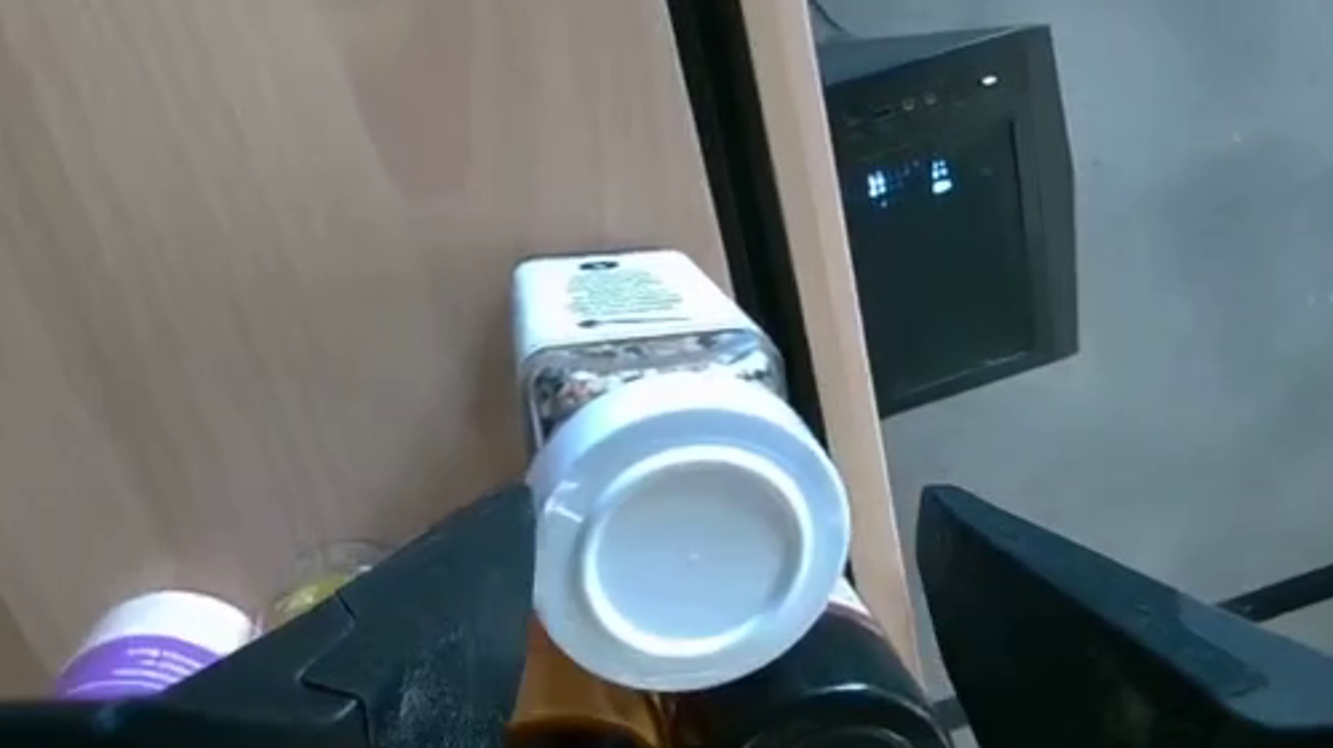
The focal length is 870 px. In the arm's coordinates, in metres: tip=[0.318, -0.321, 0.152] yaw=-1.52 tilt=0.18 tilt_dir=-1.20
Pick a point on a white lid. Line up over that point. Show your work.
White lid: pixel (695, 527)
Going straight down, the gripper lands at: (728, 510)
Error right in the image ≈ -0.004 m
Error up in the image ≈ -0.002 m
Image right, in the arm's axes = (cos(yaw), sin(yaw)) = (cos(-1.52), sin(-1.52)) = (0.051, -0.999)
Image up, in the arm's axes = (-sin(yaw), cos(yaw)) = (0.999, 0.051)
Move = error right × image right + error up × image up = -0.004 × (0.051, -0.999) + (-0.002) × (0.999, 0.051) = (-0.002, 0.004) m
New position = tip + move = (0.318, -0.321) + (-0.002, 0.004) = (0.316, -0.317) m
Length of the move = √((-0.002)² + 0.004²) = 0.004 m
Lined up before the move (within 0.02 m)? 0.004 < 0.02, so yes
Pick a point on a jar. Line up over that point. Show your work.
Jar: pixel (813, 746)
Going straight down, the gripper lands at: (728, 510)
Error right in the image ≈ 0.016 m
Error up in the image ≈ -0.044 m
Image right, in the arm's axes = (cos(yaw), sin(yaw)) = (cos(-1.52), sin(-1.52)) = (0.051, -0.999)
Image up, in the arm's axes = (-sin(yaw), cos(yaw)) = (0.999, 0.051)
Move = error right × image right + error up × image up = 0.016 × (0.051, -0.999) + (-0.044) × (0.999, 0.051) = (-0.043, -0.018) m
New position = tip + move = (0.318, -0.321) + (-0.043, -0.018) = (0.275, -0.339) m
Length of the move = √((-0.043)² + (-0.018)²) = 0.047 m
Lined up before the move (within 0.02 m)? 0.047 ≥ 0.02, so no
